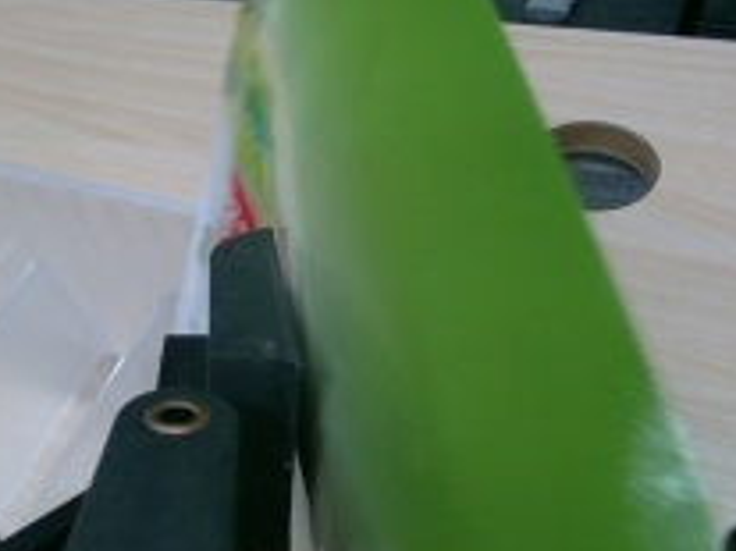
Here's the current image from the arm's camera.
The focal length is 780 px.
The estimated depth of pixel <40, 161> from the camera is 36.4 centimetres.
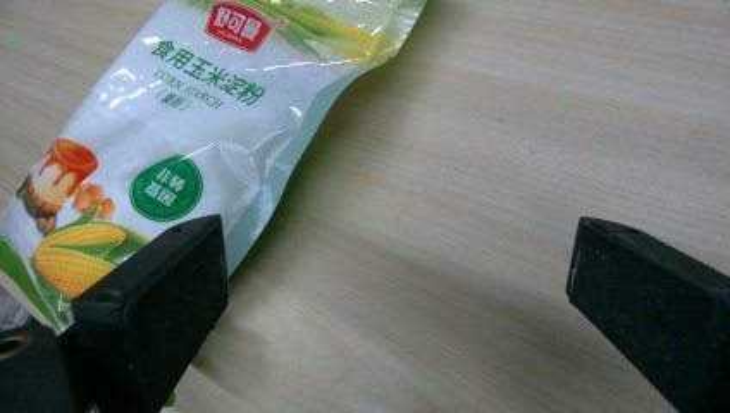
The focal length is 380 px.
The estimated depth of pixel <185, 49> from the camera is 18.0 centimetres.
